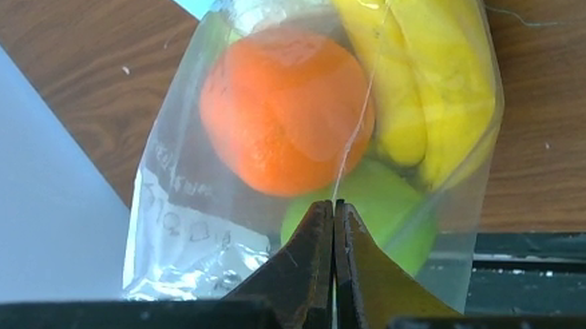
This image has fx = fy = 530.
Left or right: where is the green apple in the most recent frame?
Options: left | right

right

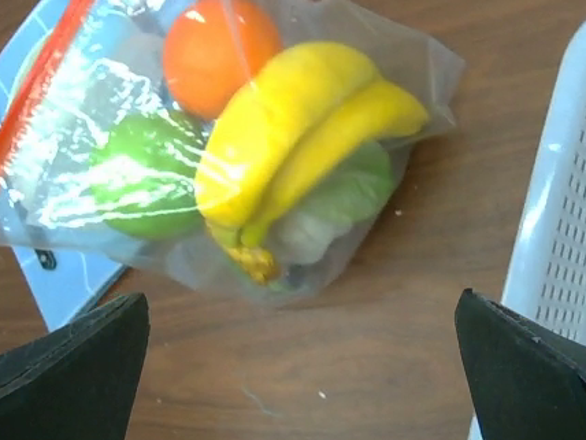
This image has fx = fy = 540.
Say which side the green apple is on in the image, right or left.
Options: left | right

left

